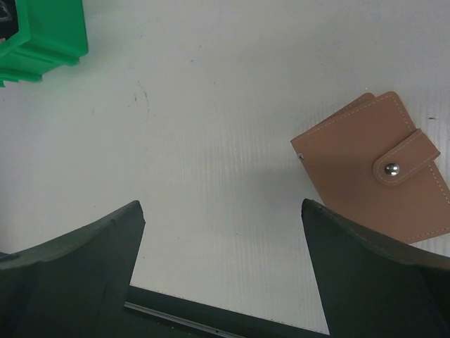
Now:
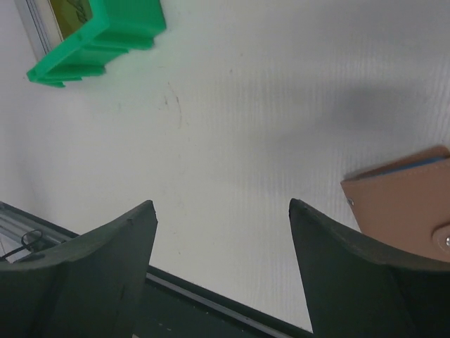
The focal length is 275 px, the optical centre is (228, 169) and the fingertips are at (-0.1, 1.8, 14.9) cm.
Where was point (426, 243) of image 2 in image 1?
[369, 179]
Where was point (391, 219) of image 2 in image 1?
[336, 163]
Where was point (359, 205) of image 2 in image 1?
[307, 156]
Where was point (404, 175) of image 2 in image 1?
[341, 117]
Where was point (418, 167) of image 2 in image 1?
[350, 107]
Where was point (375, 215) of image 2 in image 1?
[323, 163]
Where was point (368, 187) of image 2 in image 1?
[312, 136]
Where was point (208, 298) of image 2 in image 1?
[172, 313]
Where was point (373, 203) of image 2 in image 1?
[319, 151]
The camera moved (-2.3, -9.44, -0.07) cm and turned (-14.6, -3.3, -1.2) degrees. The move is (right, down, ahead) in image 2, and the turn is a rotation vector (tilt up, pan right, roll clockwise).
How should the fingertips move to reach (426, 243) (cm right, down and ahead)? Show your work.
Same point in image 1: (369, 179)
Lens distortion: small
Without the rotation = (369, 179) rotated by (14.6, 3.3, 1.2) degrees = (394, 110)
Shift in y = 110 - 243 = -133 px
Pixels from centre = 110 - 169 = -59 px
Depth = (focal length · move down - pixels from centre · move ahead) / shift = (275 · (-9.44) - (-59) · (-0.07)) / (-133) = (-2596 - 4.13) / (-133) = -2600.13 / (-133) = 19.5 cm
Right of the camera ≈ 14.2 cm
Down from the camera ≈ 5.3 cm
From the fingertips = (right, down, depth) - fingertips = (14.2, 5.3, 19.5) - (-0.1, 1.8, 14.9) = (14.3, 3.5, 4.6) cm
Between the fingers? no
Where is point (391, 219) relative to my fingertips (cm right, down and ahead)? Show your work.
Same point in image 1: (336, 163)
Lens distortion: small
Without the rotation = (336, 163) rotated by (14.6, 3.3, 1.2) degrees = (360, 92)
Shift in y = 92 - 219 = -127 px
Pixels from centre = 92 - 169 = -77 px
Depth = (focal length · move down - pixels from centre · move ahead) / shift = (275 · (-9.44) - (-77) · (-0.07)) / (-127) = (-2596 - 5.39) / (-127) = -2601.39 / (-127) = 20.5 cm
Right of the camera = (x - centre x) · depth / focal length = (391 - 228) · 20.5 / 275 = 12.2 cm
Down from the camera = (y - centre y) · depth / focal length = (219 - 169) · 20.5 / 275 = 3.7 cm
From the fingertips = (right, down, depth) - fingertips = (12.2, 3.7, 20.5) - (-0.1, 1.8, 14.9) = (12.3, 1.9, 5.6) cm
Between the fingers? no
